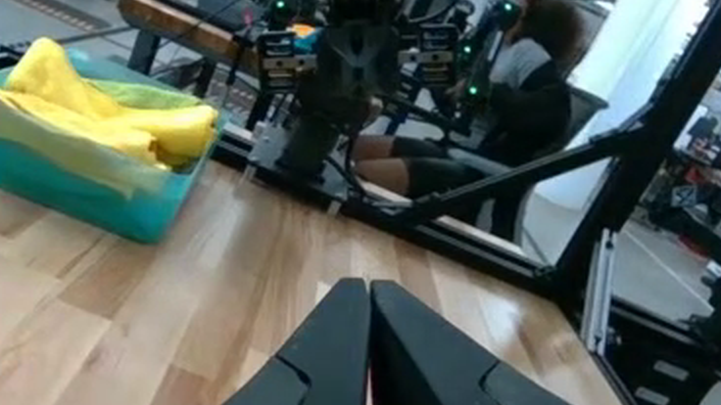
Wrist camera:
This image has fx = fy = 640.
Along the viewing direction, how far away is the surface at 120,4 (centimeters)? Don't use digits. one hundred sixty-six centimetres
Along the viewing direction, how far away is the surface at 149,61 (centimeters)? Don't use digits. one hundred seventy-six centimetres
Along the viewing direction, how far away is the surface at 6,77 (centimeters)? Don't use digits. fifty-three centimetres
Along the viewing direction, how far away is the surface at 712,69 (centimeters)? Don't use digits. seventy-three centimetres
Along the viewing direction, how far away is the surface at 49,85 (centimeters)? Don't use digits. fifty-four centimetres
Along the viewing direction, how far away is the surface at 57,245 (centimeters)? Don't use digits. forty-four centimetres
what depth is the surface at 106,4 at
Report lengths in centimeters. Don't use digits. five hundred ten centimetres
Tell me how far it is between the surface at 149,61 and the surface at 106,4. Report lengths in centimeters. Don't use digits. three hundred eighty-six centimetres
